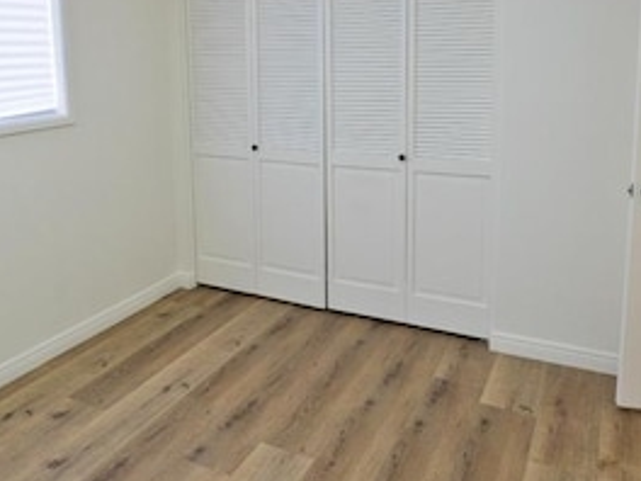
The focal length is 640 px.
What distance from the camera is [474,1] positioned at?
2958 mm

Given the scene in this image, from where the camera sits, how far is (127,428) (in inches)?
105

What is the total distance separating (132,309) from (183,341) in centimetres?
48

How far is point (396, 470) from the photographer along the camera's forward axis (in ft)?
8.11

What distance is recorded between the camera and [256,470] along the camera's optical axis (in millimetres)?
2447

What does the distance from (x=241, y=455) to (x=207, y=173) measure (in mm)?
1859

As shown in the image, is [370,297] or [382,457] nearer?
[382,457]

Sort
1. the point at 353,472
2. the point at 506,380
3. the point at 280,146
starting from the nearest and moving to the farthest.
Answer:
the point at 353,472 < the point at 506,380 < the point at 280,146

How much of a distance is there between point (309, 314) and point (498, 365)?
1.06 meters

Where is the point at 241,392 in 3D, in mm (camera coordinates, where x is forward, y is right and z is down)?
(2943, -362, 638)

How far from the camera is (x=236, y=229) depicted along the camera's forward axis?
3.91 meters

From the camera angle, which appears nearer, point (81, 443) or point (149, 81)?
point (81, 443)

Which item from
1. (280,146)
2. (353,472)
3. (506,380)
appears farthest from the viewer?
(280,146)

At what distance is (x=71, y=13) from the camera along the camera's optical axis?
295 cm

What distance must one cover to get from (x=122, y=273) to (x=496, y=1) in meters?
2.42

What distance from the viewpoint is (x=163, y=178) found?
383 cm

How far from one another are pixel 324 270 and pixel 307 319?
0.29 meters

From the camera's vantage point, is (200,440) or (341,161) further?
(341,161)

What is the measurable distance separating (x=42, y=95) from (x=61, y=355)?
1.29 metres

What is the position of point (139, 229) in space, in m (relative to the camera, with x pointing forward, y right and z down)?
(3.69, -1.06, -0.08)

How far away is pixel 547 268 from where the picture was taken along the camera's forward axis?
3139 mm

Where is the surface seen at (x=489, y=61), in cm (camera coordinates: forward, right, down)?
(301, 79, -86)

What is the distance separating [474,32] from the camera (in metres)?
3.00
